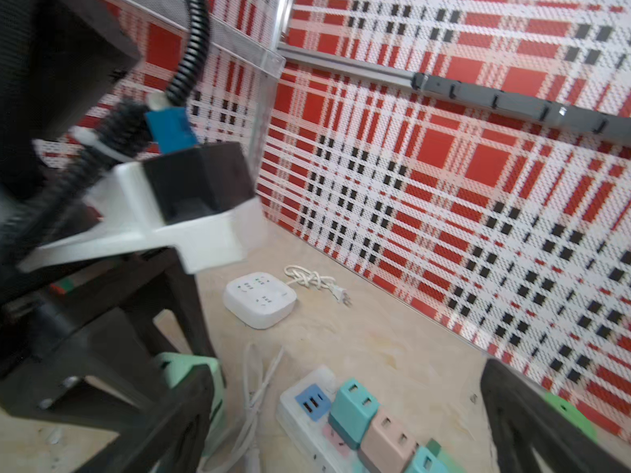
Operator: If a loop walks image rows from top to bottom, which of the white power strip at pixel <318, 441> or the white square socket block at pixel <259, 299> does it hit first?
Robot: The white square socket block
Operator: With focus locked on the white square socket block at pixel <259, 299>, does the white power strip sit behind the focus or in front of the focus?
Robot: In front of the focus
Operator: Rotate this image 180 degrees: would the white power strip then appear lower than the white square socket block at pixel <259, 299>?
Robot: No
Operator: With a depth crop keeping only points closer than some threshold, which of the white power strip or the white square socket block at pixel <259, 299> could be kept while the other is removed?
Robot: The white power strip
